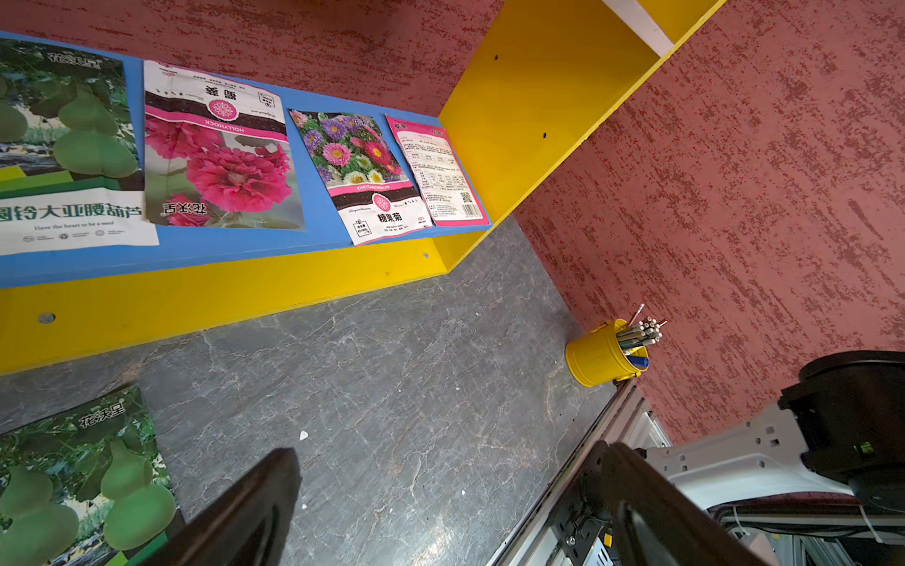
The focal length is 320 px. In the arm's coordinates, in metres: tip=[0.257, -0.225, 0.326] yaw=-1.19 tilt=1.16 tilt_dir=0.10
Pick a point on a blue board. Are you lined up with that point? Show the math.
Blue board: pixel (190, 246)
Going straight down, the gripper lands at: (282, 501)
Gap right in the image: about -0.128 m
Gap up in the image: about 0.147 m
Image right, in the arm's axes = (cos(yaw), sin(yaw)) = (cos(-1.19), sin(-1.19)) = (0.372, -0.928)
Image up, in the arm's axes = (-sin(yaw), cos(yaw)) = (0.928, 0.372)
Move = gap right * image right + gap up * image up = -0.128 * (0.372, -0.928) + 0.147 * (0.928, 0.372) = (0.089, 0.173) m
Goal = tip + move = (0.257, -0.225) + (0.089, 0.173) = (0.346, -0.052) m
Distance to move = sqrt(0.089^2 + 0.173^2) = 0.195 m
Lined up (within 0.02 m)? 0.195 >= 0.02, so no
